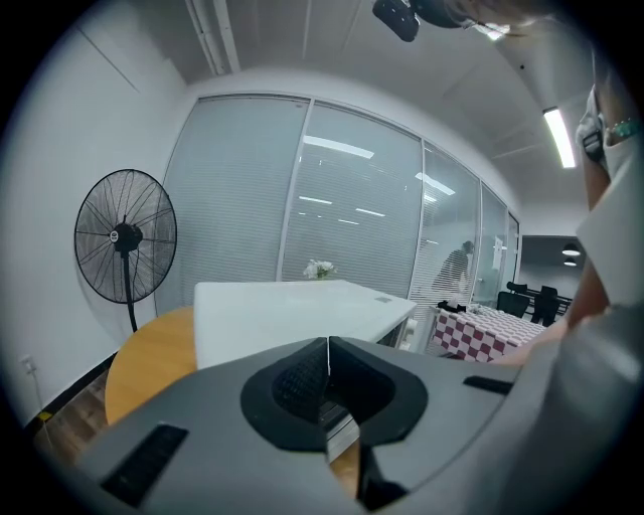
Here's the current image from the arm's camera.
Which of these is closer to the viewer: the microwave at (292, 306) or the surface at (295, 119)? Going with the microwave at (292, 306).
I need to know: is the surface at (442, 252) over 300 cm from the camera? no
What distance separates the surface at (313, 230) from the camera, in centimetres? It's roughly 101.1 cm from the lens.
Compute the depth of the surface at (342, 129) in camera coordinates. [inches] It's 38.5 in away.
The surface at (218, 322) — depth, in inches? Depth: 5.4 in.
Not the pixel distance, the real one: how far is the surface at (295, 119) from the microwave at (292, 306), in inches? Best guess: 53.4 in.
